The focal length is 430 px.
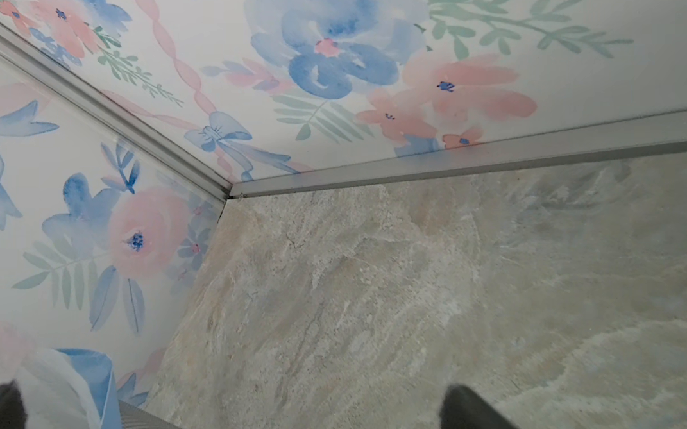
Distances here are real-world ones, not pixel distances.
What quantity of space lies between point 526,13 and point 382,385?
0.858 ft

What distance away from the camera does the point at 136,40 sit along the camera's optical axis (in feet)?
1.410

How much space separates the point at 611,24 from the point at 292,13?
0.682ft

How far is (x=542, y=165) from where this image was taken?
366mm

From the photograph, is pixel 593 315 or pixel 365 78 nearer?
pixel 593 315

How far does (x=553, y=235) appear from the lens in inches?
13.04

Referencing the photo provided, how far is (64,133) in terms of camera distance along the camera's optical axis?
1.819 feet

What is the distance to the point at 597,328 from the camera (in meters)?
0.294

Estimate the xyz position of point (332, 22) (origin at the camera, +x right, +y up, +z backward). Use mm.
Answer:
(-10, 144, -339)

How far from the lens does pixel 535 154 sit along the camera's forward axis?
375 mm

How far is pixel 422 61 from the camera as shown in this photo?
35.3cm

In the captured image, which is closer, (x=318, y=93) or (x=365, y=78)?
(x=365, y=78)

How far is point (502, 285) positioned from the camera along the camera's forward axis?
0.338 meters

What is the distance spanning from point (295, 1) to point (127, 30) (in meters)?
0.218

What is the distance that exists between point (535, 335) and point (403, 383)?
0.095m

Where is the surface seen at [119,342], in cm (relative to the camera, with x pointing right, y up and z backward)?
(-33.6, -18.0, -60.8)

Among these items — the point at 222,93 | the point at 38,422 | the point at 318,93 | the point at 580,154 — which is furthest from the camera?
the point at 222,93

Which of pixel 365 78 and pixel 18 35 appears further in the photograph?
pixel 18 35

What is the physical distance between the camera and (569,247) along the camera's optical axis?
32.2cm

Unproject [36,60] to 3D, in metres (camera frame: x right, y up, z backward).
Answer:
(-0.429, 0.200, -0.509)

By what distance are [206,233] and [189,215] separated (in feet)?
0.137

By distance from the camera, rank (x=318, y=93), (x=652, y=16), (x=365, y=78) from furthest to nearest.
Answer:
(x=318, y=93) → (x=365, y=78) → (x=652, y=16)

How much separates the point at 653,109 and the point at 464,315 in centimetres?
17.6
